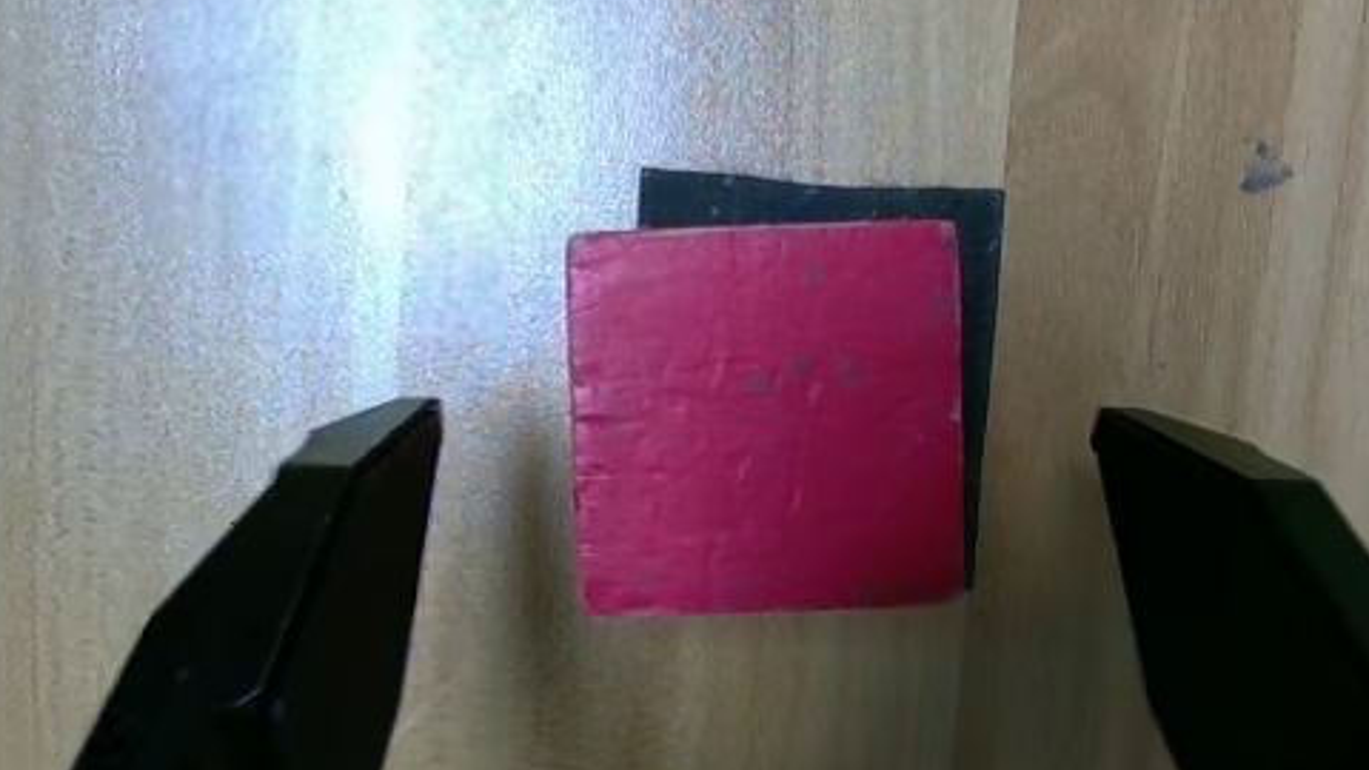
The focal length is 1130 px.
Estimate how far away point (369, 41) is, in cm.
15.4
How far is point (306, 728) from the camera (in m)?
0.085
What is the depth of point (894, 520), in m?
0.119
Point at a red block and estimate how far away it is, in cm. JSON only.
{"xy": [768, 423], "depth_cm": 11.9}
